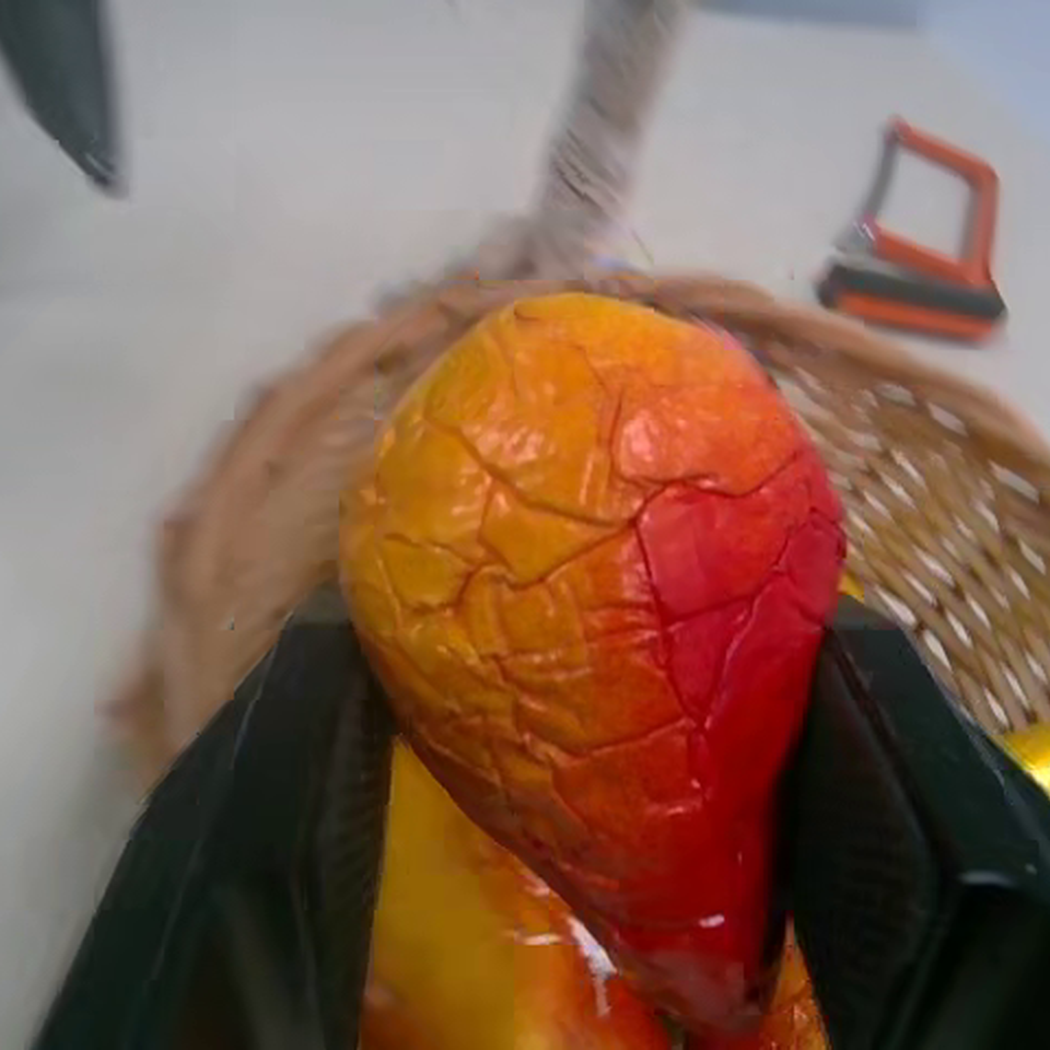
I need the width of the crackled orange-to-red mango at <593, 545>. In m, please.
Something like 0.039 m.
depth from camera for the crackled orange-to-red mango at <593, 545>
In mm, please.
I'd estimate 66 mm.
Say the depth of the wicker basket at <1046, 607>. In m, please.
0.194 m.
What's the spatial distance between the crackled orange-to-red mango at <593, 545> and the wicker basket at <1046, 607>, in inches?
Around 6.8 in, point to point.
